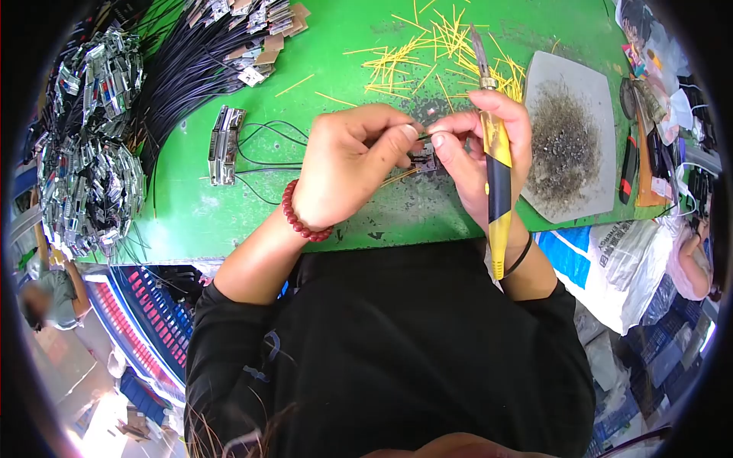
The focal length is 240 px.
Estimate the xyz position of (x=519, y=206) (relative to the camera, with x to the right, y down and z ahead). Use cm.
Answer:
(20.7, -3.8, 27.8)

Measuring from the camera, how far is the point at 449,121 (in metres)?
0.16

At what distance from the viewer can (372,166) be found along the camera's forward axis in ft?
0.52

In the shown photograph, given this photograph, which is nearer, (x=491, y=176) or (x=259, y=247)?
(x=491, y=176)

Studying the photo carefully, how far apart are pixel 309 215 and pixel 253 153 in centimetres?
15.1

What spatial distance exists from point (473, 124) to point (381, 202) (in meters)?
0.15

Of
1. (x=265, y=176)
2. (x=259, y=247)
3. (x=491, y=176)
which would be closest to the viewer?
(x=491, y=176)

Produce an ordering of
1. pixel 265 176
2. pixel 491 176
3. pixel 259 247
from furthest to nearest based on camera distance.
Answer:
pixel 265 176
pixel 259 247
pixel 491 176

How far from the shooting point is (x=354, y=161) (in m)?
0.15

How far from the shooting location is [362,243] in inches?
11.75

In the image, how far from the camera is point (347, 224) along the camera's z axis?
289 millimetres

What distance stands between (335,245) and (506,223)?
0.21 meters

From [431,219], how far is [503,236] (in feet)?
0.43

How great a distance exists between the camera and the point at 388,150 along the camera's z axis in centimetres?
16.0

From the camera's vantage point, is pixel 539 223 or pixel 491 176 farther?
pixel 539 223

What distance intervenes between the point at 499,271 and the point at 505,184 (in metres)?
0.07

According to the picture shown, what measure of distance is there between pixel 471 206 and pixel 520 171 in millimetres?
53

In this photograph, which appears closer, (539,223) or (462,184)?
(462,184)

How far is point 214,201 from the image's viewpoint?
0.897 ft

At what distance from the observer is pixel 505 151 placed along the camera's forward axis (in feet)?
0.45

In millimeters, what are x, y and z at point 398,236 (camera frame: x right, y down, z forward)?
(35, 4, 294)

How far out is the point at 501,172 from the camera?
0.15m

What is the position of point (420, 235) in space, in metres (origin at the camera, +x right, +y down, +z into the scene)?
(0.064, 0.003, 0.295)
